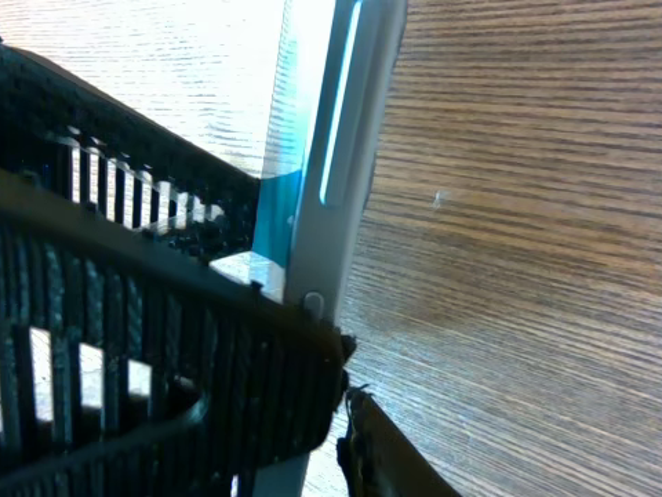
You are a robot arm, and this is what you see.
The z-distance from the camera to the point at (659,457) is 12.7 cm.
The estimated depth of the point at (219,192) from the camera is 11.4 cm.
Of the point at (523,22) and the point at (359,421), the more remote from the camera is the point at (523,22).
Along the camera's viewing axis, the point at (328,282) is 7.1 cm out.
As far as I can tell, the point at (617,29) is 11.8 cm from the camera.
From the lens, the point at (50,116) is about 10.3 cm away.
